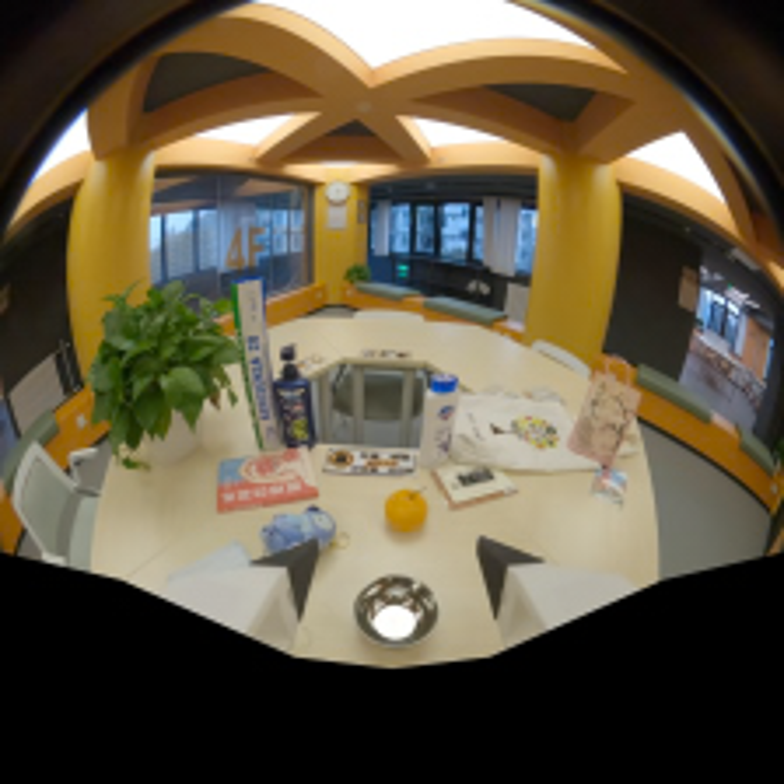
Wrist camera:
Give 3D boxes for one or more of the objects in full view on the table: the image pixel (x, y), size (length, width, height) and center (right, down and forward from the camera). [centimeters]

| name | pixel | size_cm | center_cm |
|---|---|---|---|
| metal bowl | [393, 610] | [10.0, 8.9, 6.2] | [0.3, 29.8, 32.6] |
| blue plush toy | [281, 533] | [11.5, 5.0, 7.9] | [-14.2, 22.8, 42.4] |
| orange fruit | [404, 509] | [6.2, 4.4, 6.7] | [2.1, 20.8, 48.9] |
| red and blue book | [274, 477] | [20.9, 13.5, 1.6] | [-26.1, 17.9, 57.0] |

